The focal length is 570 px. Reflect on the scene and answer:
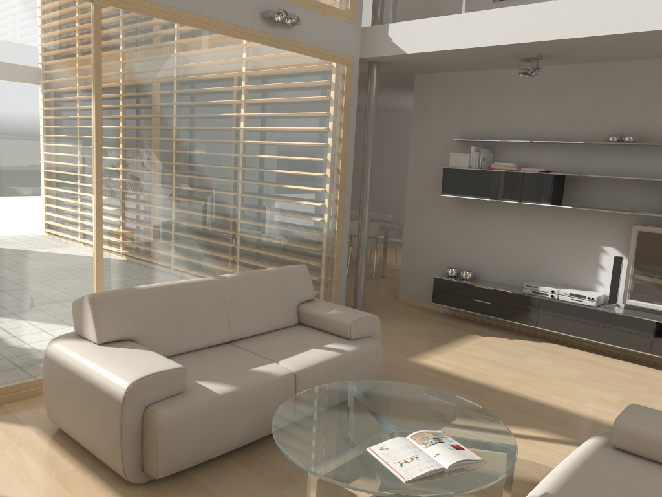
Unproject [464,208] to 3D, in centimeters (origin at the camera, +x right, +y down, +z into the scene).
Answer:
(149, -44, 638)

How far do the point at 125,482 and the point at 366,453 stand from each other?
1.27m

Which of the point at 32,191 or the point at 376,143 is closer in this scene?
the point at 32,191

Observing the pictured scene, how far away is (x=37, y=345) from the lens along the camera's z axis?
151 inches

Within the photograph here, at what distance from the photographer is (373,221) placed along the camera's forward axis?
9027 mm

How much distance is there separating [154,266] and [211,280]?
0.79m

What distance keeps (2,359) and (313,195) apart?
2990 mm

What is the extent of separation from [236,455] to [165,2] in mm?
3147

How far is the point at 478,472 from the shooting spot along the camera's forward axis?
2472mm

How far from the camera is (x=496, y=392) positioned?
4.34 meters

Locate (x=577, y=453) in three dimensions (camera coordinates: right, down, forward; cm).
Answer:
(112, 93, 260)

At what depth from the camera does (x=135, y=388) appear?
9.08 ft

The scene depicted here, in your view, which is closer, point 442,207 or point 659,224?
point 659,224

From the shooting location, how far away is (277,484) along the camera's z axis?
116 inches

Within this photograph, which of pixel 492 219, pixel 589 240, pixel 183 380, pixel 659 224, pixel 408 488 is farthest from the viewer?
pixel 492 219

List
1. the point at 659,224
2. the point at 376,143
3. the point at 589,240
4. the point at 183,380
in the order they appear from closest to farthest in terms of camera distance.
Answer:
the point at 183,380 < the point at 659,224 < the point at 589,240 < the point at 376,143

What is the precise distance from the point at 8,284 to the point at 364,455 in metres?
2.54

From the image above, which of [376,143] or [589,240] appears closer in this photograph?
[589,240]

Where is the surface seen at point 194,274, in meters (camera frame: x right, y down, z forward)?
(-1.11, 0.21, 4.67)

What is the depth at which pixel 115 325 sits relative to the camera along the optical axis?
3241 mm

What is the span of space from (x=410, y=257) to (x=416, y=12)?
2.83m

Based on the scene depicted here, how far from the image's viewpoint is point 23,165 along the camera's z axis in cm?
361

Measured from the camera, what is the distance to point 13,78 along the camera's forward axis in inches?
138
